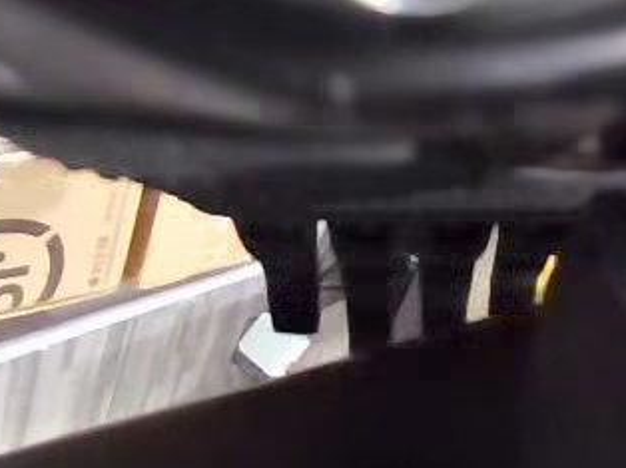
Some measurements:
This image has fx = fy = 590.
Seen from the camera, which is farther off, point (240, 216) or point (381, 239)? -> point (381, 239)
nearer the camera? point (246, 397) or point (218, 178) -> point (218, 178)
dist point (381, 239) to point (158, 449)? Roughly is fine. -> 0.05 m
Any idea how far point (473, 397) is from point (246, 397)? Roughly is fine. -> 0.04 m
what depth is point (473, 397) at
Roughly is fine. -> 0.10 m
